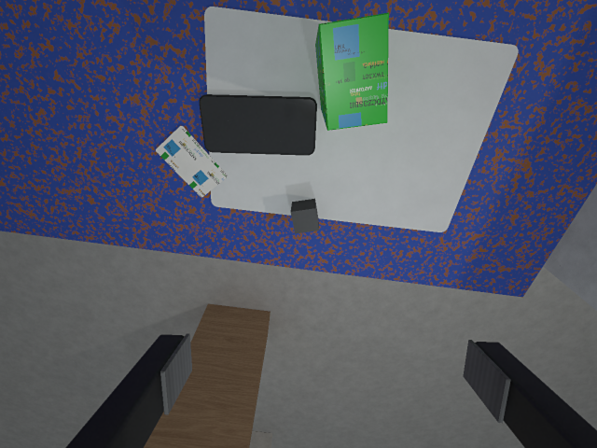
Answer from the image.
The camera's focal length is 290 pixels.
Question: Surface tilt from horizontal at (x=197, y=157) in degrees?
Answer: about 0°

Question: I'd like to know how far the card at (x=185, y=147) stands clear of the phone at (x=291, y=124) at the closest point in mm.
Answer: about 5 mm

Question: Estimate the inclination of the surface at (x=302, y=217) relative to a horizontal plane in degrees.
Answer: about 0°

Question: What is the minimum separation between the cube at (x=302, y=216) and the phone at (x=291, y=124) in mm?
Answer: about 64 mm

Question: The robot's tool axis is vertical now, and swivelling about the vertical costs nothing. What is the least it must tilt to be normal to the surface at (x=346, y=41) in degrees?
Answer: about 0°

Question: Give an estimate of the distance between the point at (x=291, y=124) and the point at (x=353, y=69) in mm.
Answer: about 162 mm

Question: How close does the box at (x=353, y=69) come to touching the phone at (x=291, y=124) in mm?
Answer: about 4 mm

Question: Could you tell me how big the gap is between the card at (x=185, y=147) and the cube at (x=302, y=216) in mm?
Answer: about 97 mm

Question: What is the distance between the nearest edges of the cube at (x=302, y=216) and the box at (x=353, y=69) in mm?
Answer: about 118 mm

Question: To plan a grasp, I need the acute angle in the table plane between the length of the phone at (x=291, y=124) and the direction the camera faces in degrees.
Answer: about 87°

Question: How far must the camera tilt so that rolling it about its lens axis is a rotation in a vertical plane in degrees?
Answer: about 62°

